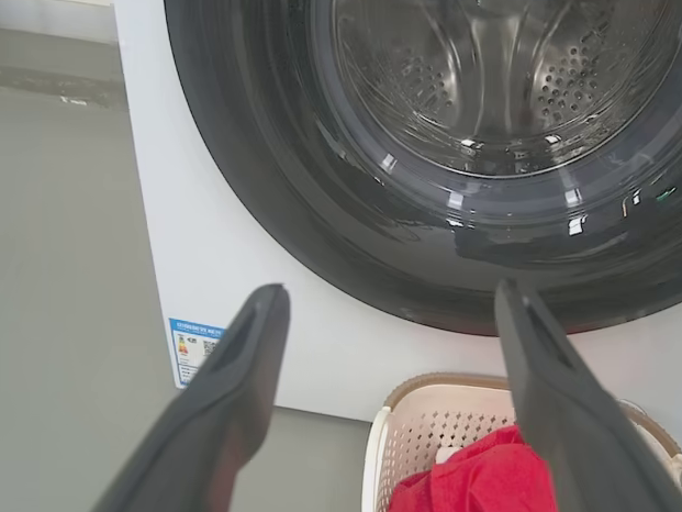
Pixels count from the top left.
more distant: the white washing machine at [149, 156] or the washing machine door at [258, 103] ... the white washing machine
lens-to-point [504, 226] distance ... 18.6 inches
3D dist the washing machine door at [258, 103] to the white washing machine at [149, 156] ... 5.6 inches
